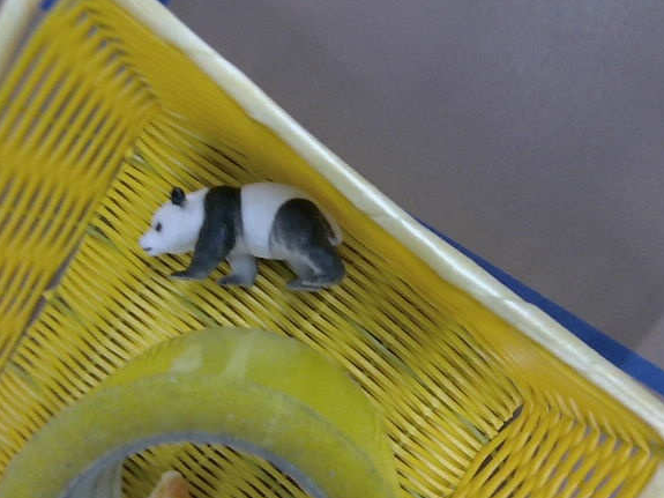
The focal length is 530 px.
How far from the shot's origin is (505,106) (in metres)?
0.238

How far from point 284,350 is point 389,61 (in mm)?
157

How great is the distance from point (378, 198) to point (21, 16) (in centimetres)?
14.6

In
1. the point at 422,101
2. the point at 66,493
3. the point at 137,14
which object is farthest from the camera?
the point at 422,101

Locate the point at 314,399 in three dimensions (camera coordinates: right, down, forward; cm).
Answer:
(-0.4, 3.4, 11.9)

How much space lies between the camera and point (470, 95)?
9.40 inches

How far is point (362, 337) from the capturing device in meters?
0.254

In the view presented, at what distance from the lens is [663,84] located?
0.751ft

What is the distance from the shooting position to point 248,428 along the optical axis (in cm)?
11.2

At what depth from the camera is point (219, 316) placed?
260 millimetres

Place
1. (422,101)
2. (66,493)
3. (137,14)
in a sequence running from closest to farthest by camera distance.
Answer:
(66,493) → (137,14) → (422,101)

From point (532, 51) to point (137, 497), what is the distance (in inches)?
11.43

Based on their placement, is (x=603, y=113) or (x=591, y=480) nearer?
(x=591, y=480)

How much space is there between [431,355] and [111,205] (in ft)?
0.560

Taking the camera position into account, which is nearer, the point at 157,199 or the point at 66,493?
the point at 66,493

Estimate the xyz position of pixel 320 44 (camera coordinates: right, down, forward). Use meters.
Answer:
(-0.005, -0.093, 0.244)

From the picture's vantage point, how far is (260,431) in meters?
0.112

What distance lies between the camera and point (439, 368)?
0.250 metres

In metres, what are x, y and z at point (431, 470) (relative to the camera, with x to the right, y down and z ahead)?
(0.047, 0.106, 0.254)

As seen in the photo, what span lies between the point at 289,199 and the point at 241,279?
0.148ft

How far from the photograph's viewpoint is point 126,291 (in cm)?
26.3

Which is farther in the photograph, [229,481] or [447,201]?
[229,481]

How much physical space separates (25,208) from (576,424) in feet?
0.821
